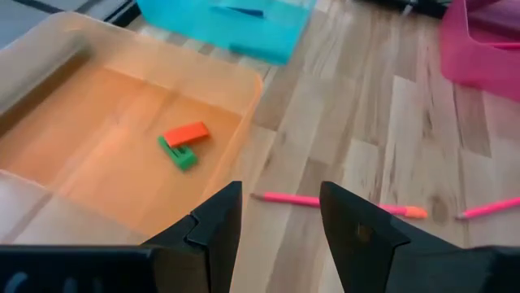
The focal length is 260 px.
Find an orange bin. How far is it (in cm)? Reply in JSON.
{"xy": [103, 86], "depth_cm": 33.3}
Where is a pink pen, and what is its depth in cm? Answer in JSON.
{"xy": [502, 204], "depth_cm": 29.0}
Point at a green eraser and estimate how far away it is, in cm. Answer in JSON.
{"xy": [183, 157], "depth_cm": 28.1}
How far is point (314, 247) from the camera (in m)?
0.252
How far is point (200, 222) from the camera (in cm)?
6.9
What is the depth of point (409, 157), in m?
0.317
